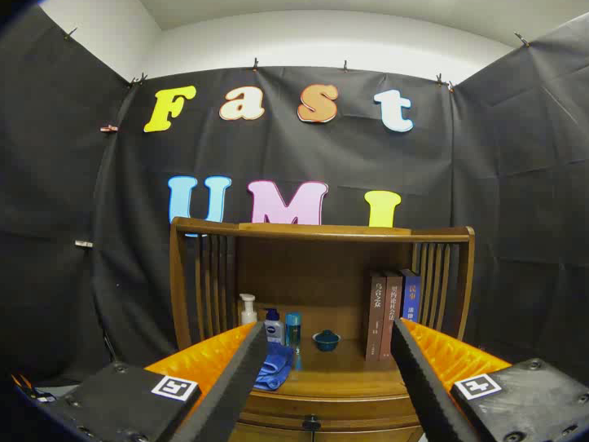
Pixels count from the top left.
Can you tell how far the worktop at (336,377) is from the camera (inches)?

Looks like 19.7 inches.

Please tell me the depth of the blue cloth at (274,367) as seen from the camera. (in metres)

I'd say 0.470 metres.

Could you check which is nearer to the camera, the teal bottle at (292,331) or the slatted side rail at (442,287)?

The slatted side rail, by the look of it.

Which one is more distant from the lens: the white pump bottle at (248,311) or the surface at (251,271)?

The surface at (251,271) is further.

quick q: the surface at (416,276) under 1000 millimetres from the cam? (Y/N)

Y

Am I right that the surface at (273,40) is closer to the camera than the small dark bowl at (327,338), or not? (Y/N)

N

